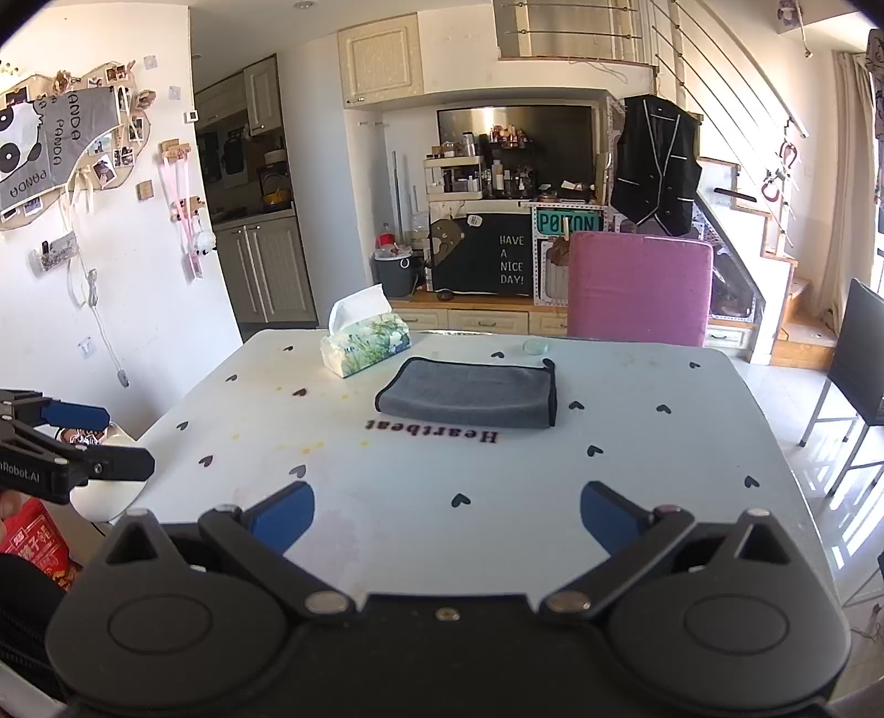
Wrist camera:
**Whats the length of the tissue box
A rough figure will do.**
About 191 mm.

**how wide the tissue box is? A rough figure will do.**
94 mm

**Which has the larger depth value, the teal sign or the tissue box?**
It would be the teal sign.

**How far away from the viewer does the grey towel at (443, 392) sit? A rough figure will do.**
Approximately 725 mm.

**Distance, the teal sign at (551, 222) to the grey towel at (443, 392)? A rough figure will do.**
1660 mm or so.

